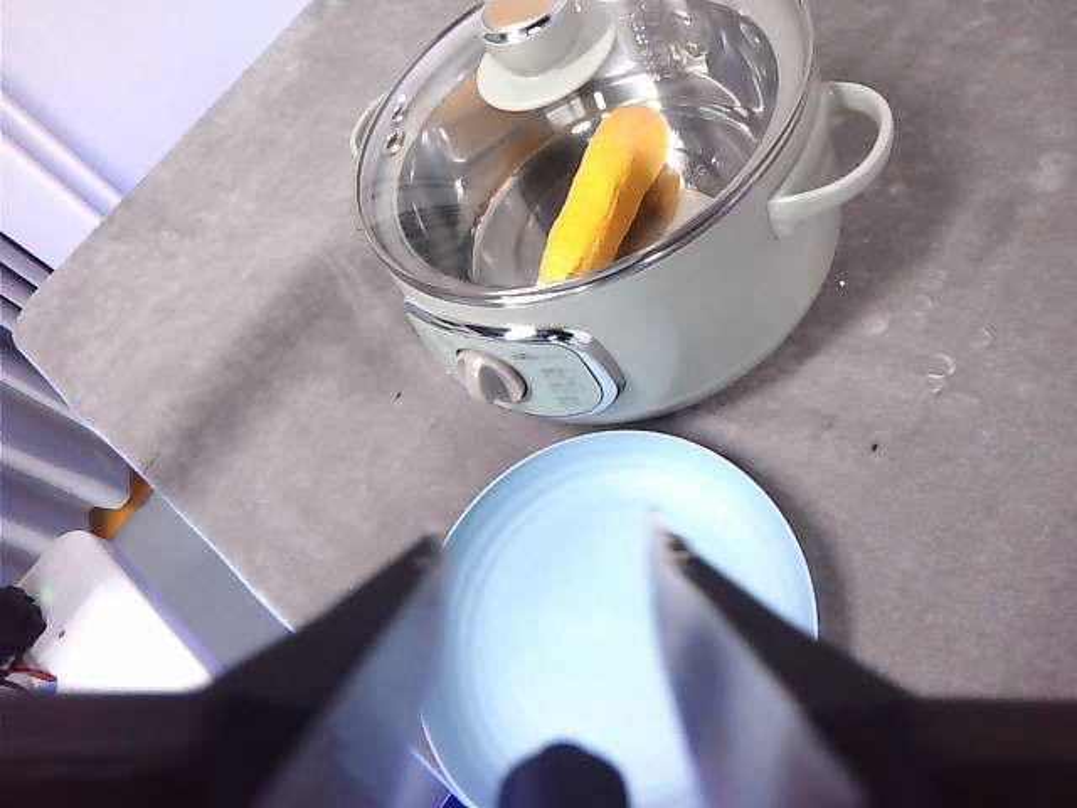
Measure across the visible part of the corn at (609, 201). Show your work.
Actual size ≈ 3.9 cm
Edge pixels: (572, 182), (635, 216)
Apparent size = √((635 - 572)² + (216 - 182)²) = 72 px
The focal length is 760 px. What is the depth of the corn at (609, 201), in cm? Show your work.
Distance = focal length · actual size / apparent size = 760 · 3.9 / 72 = 41.2 cm
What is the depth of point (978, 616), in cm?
32.6
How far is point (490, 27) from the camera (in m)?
0.344
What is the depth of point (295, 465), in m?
0.520
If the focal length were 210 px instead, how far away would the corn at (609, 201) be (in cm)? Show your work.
Distance = focal length · actual size / apparent size = 210 · 3.9 / 72 = 11.4 cm
